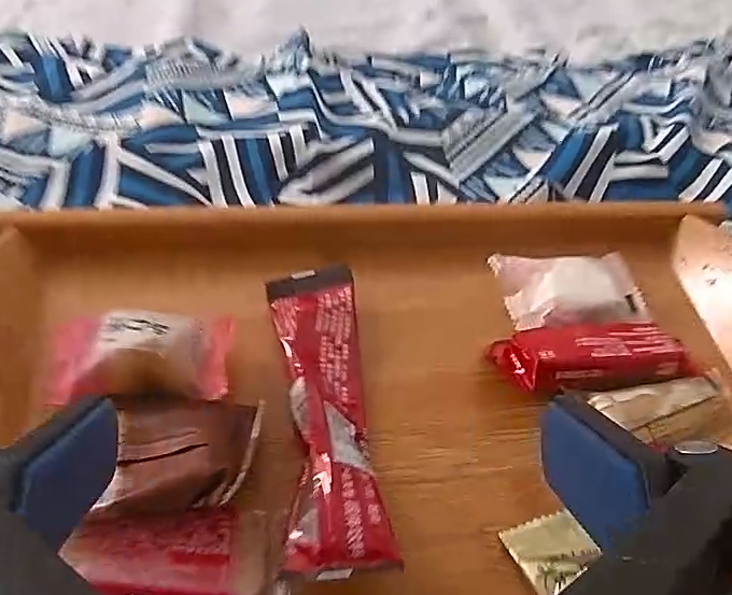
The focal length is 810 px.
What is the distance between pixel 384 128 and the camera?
433 millimetres

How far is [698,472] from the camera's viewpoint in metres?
0.093

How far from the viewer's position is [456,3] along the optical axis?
1.974 ft

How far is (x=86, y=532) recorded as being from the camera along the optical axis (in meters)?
0.239

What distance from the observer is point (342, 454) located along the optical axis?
0.858 feet

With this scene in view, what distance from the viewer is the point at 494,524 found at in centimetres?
27.2

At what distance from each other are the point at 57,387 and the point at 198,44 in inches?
11.60

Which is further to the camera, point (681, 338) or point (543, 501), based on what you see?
point (681, 338)

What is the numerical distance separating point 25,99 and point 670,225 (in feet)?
1.207

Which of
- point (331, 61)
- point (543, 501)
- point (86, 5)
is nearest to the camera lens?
point (543, 501)

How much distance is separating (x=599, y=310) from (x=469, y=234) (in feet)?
0.237

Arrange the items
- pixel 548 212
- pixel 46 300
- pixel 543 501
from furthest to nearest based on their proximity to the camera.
pixel 548 212 > pixel 46 300 > pixel 543 501

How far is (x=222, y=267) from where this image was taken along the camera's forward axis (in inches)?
13.58

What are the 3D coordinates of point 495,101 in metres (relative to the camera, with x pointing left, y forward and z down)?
(-0.079, 0.474, -0.118)

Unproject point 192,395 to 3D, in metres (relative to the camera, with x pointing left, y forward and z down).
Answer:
(0.060, 0.276, 0.035)

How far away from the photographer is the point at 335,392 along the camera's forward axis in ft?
0.945

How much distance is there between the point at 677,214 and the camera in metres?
0.389

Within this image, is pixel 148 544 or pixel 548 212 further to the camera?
pixel 548 212

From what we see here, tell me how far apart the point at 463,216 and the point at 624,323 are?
0.089 m

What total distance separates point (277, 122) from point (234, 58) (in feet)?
0.300

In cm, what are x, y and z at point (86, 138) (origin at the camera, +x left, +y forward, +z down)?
(15.1, 41.0, -8.4)

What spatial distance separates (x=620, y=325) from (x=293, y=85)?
0.239 m

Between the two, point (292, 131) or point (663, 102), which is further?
point (663, 102)
